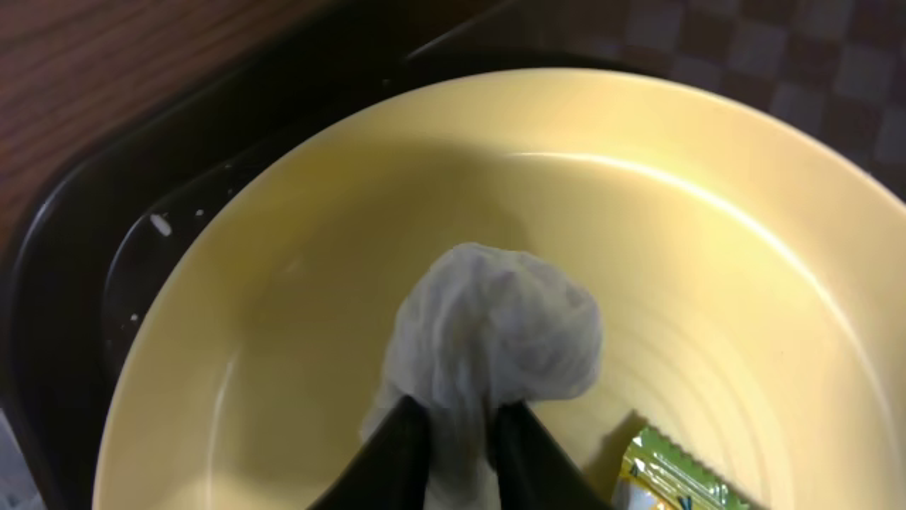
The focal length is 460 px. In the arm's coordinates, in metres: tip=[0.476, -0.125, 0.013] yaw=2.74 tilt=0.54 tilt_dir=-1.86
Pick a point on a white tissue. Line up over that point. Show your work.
White tissue: pixel (496, 340)
Going straight down, the gripper lands at: (452, 418)
Gap right in the picture ≈ 0.009 m
Gap up in the picture ≈ 0.017 m
Picture right, in the arm's axes = (cos(yaw), sin(yaw)) = (cos(2.74), sin(2.74)) = (-0.920, 0.391)
Picture up, in the arm's axes = (-sin(yaw), cos(yaw)) = (-0.391, -0.920)
Move = gap right · picture right + gap up · picture up = 0.009 · (-0.920, 0.391) + 0.017 · (-0.391, -0.920) = (-0.015, -0.012) m
New position = tip + move = (0.476, -0.125) + (-0.015, -0.012) = (0.461, -0.137) m
Distance to move = √((-0.015)² + (-0.012)²) = 0.019 m
Lined up to begin with (within 0.02 m)? 0.019 < 0.02, so yes
